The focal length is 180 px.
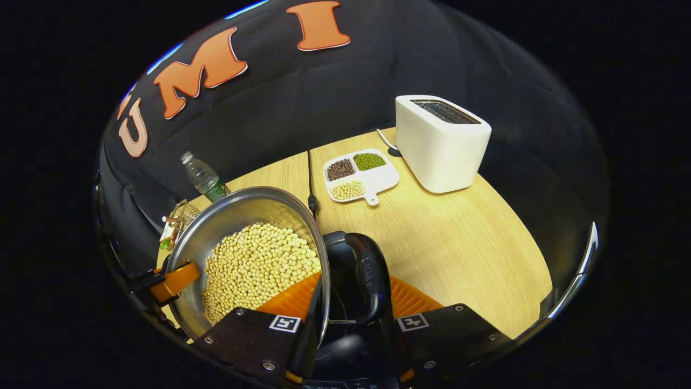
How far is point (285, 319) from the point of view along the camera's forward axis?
6.2cm

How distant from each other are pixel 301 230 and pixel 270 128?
0.43 metres

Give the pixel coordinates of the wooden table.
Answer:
(459, 243)

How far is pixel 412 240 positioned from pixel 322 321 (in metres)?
0.18

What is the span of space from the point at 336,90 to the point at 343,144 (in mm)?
181

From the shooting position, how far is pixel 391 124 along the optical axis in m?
0.50

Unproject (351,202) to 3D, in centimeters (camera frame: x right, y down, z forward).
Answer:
(0.9, 0.7, 29.6)

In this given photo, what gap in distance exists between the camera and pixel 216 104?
0.32 metres

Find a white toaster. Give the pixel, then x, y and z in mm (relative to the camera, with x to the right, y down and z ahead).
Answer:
(440, 143), at (123, -82, 192)

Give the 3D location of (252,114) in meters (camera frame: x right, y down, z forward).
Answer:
(-0.273, -0.275, 0.391)

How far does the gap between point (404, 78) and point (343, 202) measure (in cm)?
44.4

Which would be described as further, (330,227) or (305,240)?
(330,227)

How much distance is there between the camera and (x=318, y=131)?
49.4 cm

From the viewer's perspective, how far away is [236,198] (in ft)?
0.63

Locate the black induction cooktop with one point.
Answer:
[339, 248]

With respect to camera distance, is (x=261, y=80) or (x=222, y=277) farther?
(x=261, y=80)

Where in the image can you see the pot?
(237,216)

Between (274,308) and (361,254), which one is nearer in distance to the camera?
(274,308)

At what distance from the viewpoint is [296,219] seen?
17.5 centimetres

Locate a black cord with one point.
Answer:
(311, 200)

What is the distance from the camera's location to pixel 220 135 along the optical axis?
407 millimetres

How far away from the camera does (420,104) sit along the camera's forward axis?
281 mm
